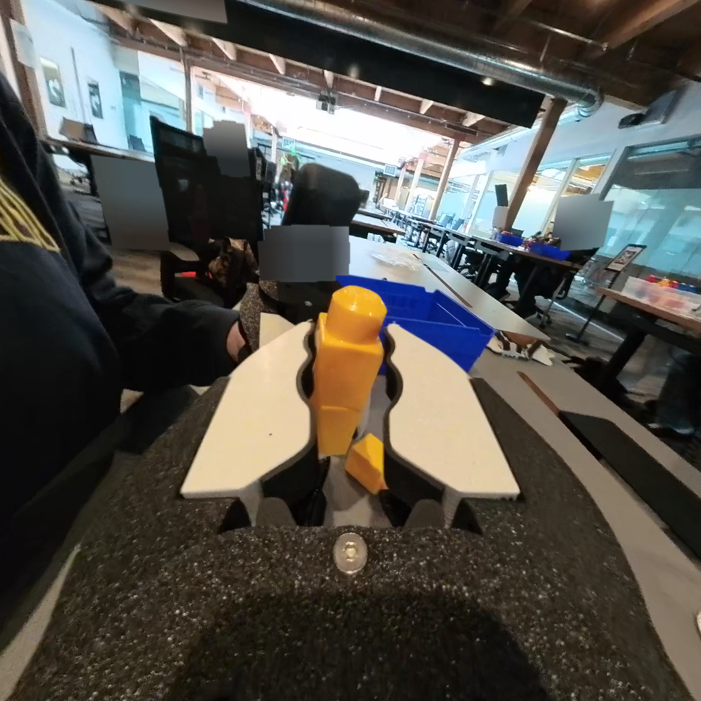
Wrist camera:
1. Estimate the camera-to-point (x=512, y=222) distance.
4.85 m
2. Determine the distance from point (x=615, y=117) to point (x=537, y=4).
2.32 m
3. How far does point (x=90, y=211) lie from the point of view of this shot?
3.59 m
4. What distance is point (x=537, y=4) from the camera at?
3.46 m
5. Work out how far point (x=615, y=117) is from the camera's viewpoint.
4.63 m
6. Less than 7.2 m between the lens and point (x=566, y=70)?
yes
